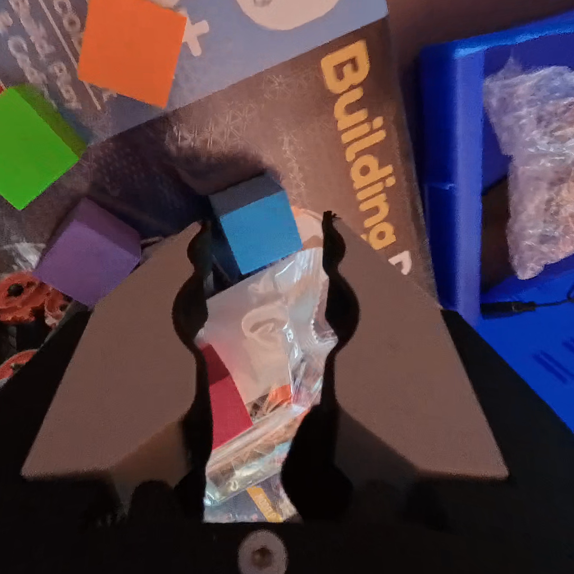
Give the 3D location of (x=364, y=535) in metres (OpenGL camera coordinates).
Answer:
(0.009, -0.030, -0.054)

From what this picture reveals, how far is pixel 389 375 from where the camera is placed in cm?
8.0

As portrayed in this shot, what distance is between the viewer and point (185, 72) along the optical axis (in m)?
0.143

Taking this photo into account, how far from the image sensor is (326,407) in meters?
0.078

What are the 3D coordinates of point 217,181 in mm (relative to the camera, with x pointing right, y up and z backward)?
(-28, 42, -165)

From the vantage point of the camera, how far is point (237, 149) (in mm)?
161

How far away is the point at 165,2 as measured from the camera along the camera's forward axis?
0.131 meters

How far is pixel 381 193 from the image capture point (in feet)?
0.625

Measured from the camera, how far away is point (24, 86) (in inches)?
4.77

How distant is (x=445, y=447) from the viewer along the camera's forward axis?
6.9 centimetres

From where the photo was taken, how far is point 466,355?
0.085m
